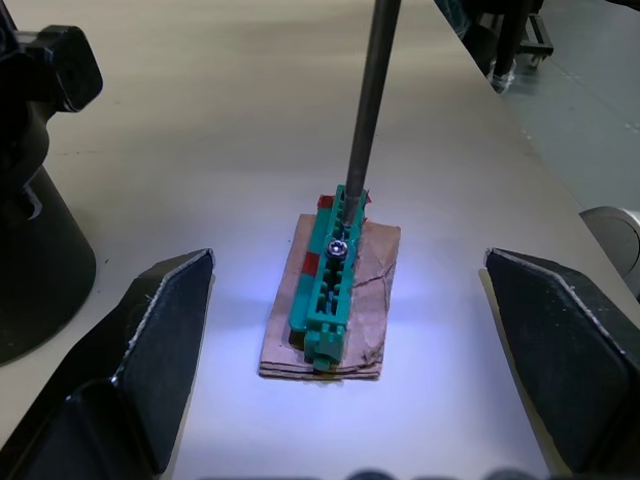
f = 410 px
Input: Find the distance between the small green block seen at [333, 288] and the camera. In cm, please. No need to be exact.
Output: Its depth is about 9 centimeters.
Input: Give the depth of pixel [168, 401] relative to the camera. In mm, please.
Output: The depth is 73 millimeters.
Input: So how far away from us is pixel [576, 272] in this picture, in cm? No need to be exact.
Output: Pixel [576, 272] sits about 8 centimeters away.
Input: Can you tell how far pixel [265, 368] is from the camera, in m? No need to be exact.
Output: It's 0.09 meters away.
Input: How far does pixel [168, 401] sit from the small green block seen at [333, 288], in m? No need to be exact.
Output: 0.04 meters
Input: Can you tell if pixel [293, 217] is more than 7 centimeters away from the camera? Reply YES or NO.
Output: YES.
